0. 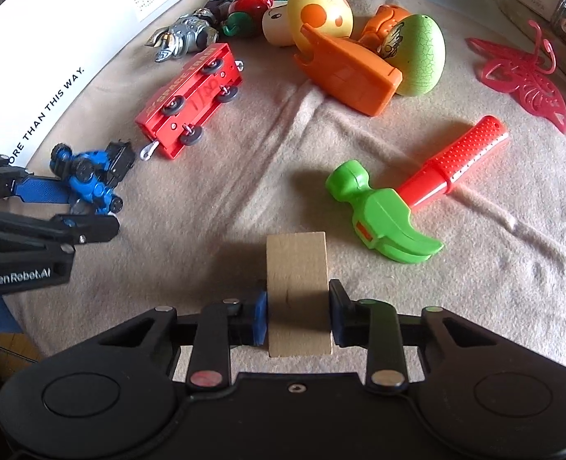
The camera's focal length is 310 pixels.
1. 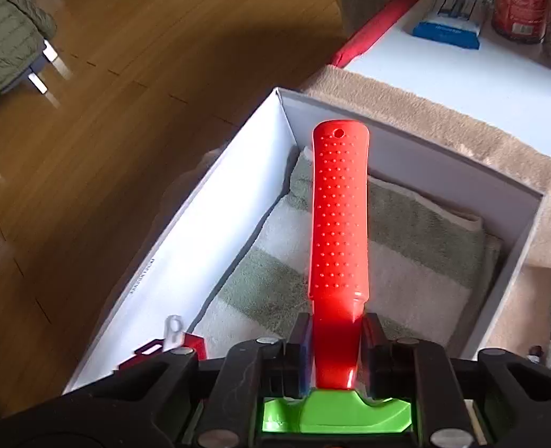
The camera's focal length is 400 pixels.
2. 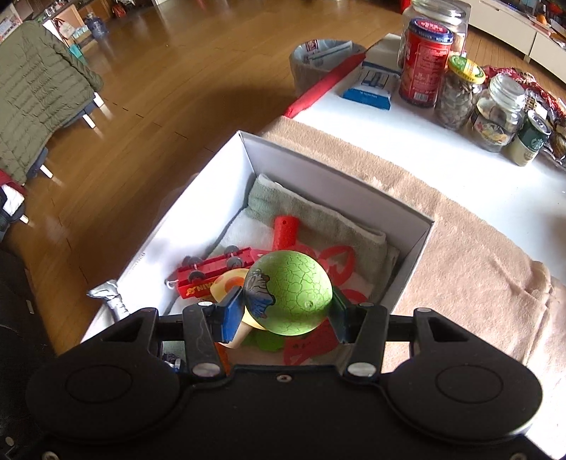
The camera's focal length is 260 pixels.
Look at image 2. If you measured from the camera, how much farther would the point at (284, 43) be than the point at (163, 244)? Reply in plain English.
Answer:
My estimate is 92.2 centimeters.
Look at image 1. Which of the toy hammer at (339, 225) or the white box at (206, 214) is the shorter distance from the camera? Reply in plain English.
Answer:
I'd say the toy hammer.
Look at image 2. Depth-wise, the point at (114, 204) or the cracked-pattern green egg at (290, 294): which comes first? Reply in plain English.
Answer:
The cracked-pattern green egg at (290, 294) sits closer.
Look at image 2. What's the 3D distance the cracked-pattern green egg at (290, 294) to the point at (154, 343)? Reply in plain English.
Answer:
Somewhere around 6.0 centimeters.
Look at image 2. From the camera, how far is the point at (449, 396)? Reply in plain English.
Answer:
Roughly 4.1 centimeters.
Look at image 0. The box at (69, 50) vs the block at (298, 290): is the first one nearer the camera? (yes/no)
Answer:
no
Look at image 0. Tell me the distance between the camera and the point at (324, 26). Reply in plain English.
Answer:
I'd say 18.4 centimeters.
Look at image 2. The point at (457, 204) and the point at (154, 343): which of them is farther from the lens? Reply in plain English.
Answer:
My answer is the point at (457, 204).
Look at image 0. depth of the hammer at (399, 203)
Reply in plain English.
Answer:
Estimated at 15.4 centimeters.
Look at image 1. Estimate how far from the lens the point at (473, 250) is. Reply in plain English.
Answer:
The depth is 25.5 centimeters.
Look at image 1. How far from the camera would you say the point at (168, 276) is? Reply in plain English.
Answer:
27.3 centimeters from the camera.
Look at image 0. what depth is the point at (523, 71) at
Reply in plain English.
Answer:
Close to 19.9 centimeters.
